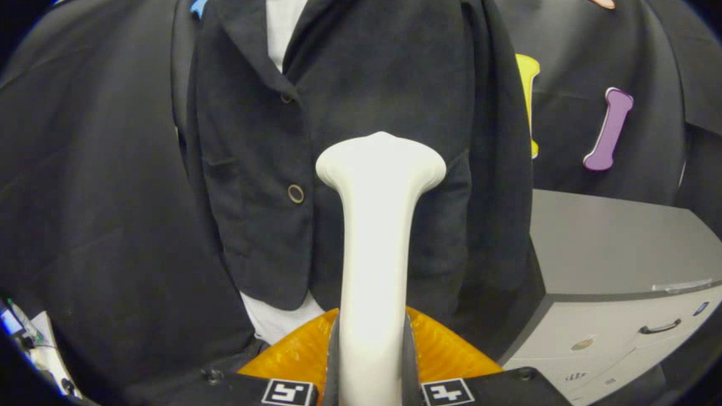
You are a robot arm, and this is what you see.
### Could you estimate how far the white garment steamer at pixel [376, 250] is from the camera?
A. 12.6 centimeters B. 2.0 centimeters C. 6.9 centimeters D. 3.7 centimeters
A

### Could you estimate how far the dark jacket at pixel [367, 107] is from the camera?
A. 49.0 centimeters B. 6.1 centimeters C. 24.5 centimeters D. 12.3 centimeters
C

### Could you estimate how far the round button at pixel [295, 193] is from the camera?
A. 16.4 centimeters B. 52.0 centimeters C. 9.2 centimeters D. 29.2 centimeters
D

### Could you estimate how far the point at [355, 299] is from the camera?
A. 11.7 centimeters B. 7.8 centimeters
A

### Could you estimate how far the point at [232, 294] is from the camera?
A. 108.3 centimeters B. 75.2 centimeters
A

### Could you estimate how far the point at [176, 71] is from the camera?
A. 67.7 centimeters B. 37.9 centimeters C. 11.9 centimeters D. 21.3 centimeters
A

